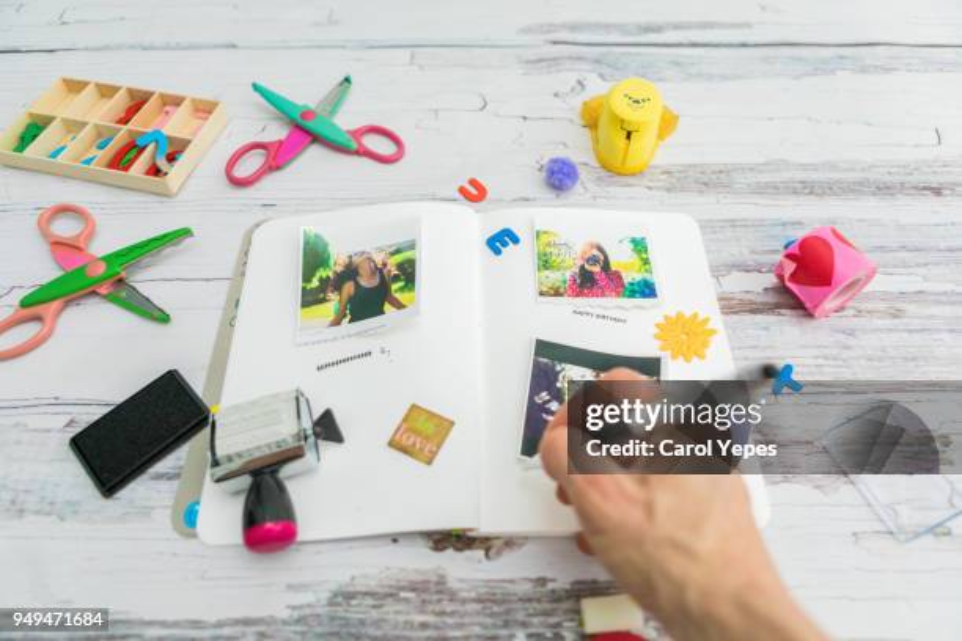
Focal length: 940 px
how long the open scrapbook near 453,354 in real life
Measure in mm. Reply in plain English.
Roughly 314 millimetres.
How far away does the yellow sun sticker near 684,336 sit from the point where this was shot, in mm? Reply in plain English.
592 millimetres.
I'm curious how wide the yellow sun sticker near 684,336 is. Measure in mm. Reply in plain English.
I'd estimate 38 millimetres.
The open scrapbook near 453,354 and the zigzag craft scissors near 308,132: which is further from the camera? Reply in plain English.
The zigzag craft scissors is more distant.
